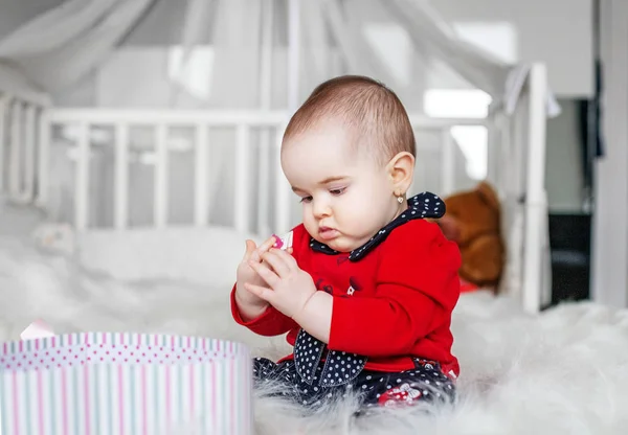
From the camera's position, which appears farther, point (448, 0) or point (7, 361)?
point (448, 0)

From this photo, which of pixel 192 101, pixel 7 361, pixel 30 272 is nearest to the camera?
pixel 7 361

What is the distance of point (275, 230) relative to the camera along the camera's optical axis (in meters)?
2.38

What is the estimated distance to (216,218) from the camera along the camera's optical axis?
252 centimetres

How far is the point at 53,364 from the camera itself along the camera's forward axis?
2.52 ft

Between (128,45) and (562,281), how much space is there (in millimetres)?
1833

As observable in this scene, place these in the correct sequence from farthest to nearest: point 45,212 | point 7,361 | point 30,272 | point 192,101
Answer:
point 192,101, point 45,212, point 30,272, point 7,361

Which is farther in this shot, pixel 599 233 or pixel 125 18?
pixel 599 233

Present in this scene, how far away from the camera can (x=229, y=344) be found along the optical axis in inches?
29.1

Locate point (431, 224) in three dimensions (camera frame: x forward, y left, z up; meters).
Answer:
(0.93, -0.14, -0.01)

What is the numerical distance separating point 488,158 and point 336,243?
1.96m

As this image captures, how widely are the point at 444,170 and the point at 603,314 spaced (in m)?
0.95

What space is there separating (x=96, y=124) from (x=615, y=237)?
1936 mm

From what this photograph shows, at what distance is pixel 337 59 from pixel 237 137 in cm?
43

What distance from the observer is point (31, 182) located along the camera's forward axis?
7.33 feet

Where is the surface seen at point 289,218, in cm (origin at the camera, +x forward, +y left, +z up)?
(233, 7, 0)

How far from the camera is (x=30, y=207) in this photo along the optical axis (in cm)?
210

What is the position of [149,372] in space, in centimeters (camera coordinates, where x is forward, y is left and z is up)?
(61, 13, -12)

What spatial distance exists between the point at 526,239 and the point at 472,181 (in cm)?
86

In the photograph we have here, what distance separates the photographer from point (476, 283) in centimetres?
236

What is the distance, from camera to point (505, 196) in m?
2.27

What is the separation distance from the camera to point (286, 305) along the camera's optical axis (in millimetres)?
811

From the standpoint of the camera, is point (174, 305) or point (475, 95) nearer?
point (174, 305)
